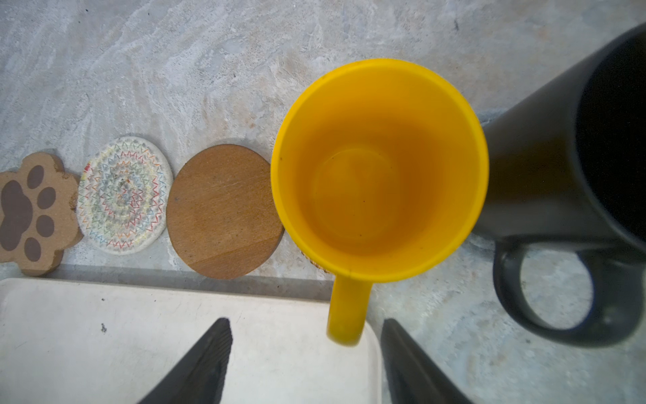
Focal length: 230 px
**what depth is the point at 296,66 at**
~0.206 meters

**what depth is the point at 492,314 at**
~0.168 meters

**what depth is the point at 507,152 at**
~0.106 meters

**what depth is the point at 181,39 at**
~0.227 meters

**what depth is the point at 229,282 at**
~0.201 meters

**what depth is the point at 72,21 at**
~0.251 meters

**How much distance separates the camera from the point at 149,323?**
~0.207 meters

